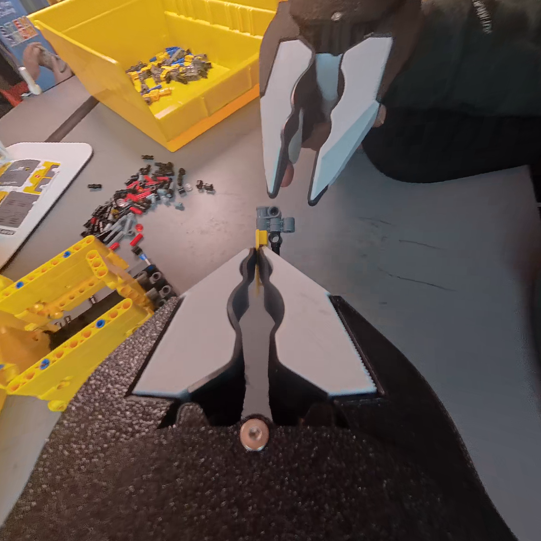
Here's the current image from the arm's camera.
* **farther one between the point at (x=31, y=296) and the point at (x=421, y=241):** point at (x=421, y=241)
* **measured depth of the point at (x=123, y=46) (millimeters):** 428
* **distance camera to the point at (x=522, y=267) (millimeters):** 201
